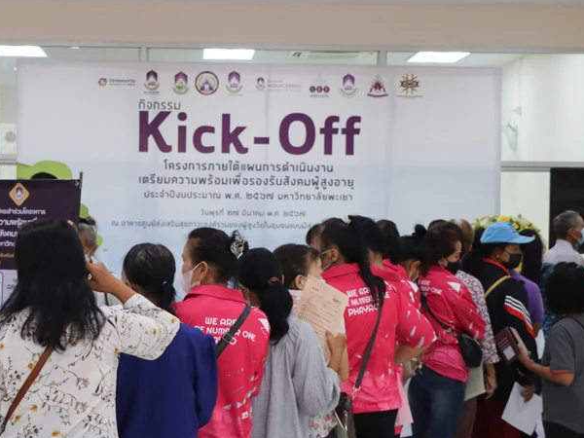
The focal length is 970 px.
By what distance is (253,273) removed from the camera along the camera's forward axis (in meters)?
2.99

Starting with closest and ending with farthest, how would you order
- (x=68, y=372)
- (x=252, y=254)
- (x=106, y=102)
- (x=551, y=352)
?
1. (x=68, y=372)
2. (x=252, y=254)
3. (x=551, y=352)
4. (x=106, y=102)

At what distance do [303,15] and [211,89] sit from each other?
136 centimetres

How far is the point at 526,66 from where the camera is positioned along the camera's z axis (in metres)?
8.53

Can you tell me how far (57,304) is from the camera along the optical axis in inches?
86.6

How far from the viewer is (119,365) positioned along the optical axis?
8.53 feet

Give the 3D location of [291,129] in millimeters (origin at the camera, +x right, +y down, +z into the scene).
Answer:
(-6, -676, 7385)

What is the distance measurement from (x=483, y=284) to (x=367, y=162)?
2520 millimetres

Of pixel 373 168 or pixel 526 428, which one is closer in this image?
pixel 526 428

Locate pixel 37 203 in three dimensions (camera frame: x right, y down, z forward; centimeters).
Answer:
(-100, -6, 372)

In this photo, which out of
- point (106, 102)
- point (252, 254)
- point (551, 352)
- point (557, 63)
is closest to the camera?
point (252, 254)

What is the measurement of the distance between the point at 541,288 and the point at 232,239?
4078mm

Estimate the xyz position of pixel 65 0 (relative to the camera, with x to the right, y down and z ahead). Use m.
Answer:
(-1.89, -1.83, 8.01)

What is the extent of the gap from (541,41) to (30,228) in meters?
6.94

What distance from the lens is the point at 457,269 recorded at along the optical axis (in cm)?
505

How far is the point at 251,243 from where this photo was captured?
741cm

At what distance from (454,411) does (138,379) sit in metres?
2.51

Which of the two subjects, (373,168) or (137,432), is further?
(373,168)

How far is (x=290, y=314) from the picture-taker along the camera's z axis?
3.03 meters

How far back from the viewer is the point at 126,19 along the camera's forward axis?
8.08 meters

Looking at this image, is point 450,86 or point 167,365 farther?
point 450,86

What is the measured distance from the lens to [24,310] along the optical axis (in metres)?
2.25

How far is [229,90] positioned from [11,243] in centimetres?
378
